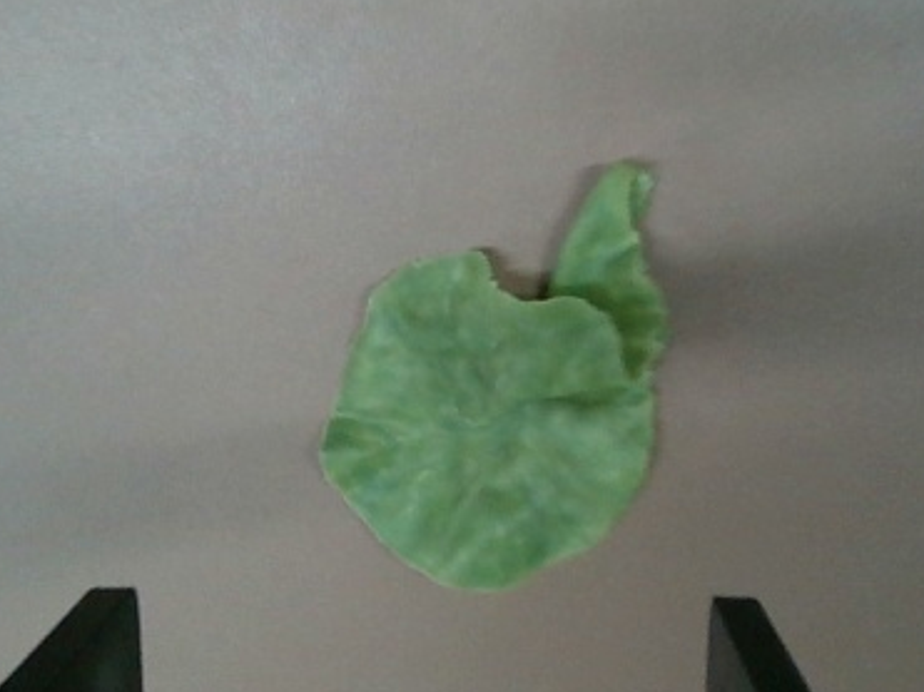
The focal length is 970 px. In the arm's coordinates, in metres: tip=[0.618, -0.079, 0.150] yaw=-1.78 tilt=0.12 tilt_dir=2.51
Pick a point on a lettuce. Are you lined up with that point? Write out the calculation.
Lettuce: pixel (494, 431)
Going straight down, the gripper lands at: (475, 385)
Offset right in the picture ~ 0.006 m
Offset up in the picture ~ -0.018 m
Picture right, in the arm's axes = (cos(yaw), sin(yaw)) = (cos(-1.78), sin(-1.78)) = (-0.208, -0.978)
Picture up, in the arm's axes = (-sin(yaw), cos(yaw)) = (0.978, -0.208)
Move = offset right * picture right + offset up * picture up = 0.006 * (-0.208, -0.978) + (-0.018) * (0.978, -0.208) = (-0.019, -0.002) m
Target = tip + move = (0.618, -0.079) + (-0.019, -0.002) = (0.599, -0.081) m
Length of the move = sqrt((-0.019)**2 + (-0.002)**2) = 0.019 m
Lined up (within 0.02 m)? 0.019 < 0.02, so yes
